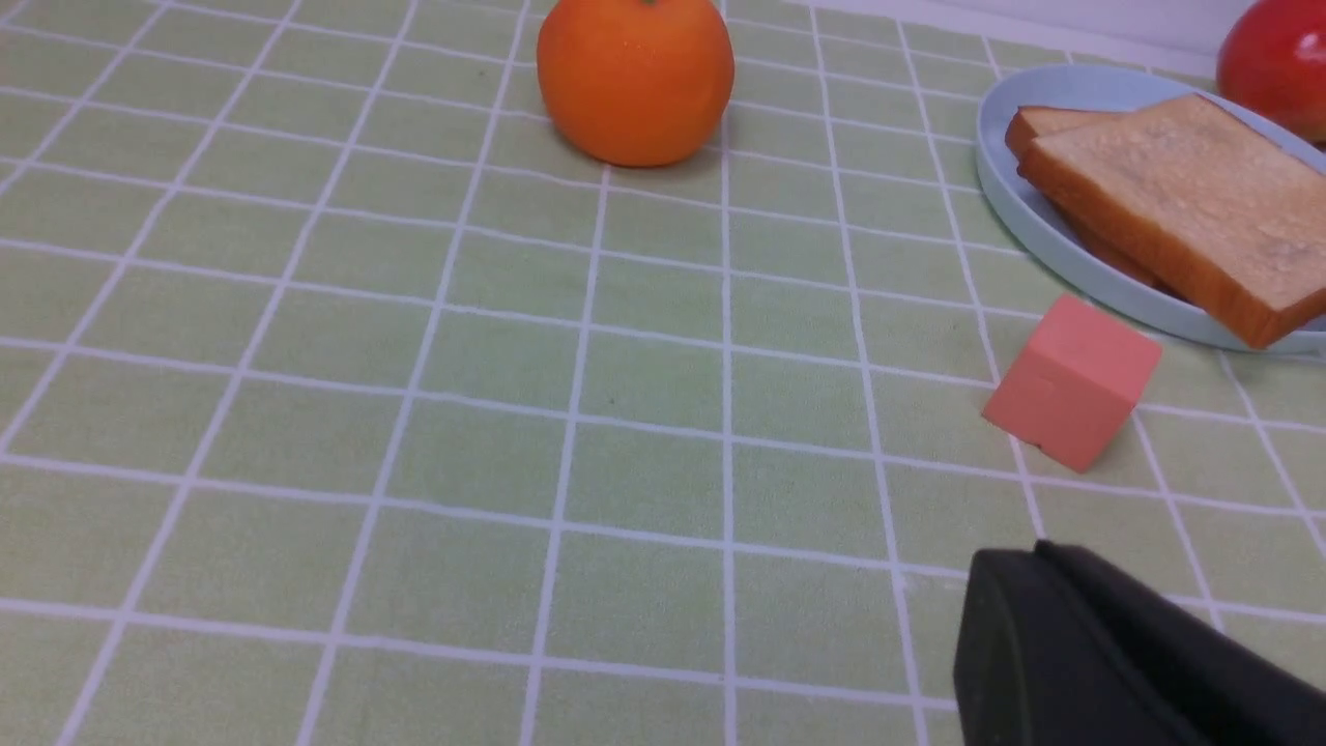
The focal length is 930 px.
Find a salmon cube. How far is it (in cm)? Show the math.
Pixel: (1072, 381)
Edge pixels: (1037, 445), (1113, 317)
Apparent size = √((1113 - 1037)² + (445 - 317)²) = 149 px
Real size ≈ 4.7 cm
Distance = focal length × real size / apparent size = 930 × 4.7 / 149 = 29.3 cm
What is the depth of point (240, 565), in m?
0.228
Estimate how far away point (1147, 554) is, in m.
0.282
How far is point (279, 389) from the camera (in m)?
0.266
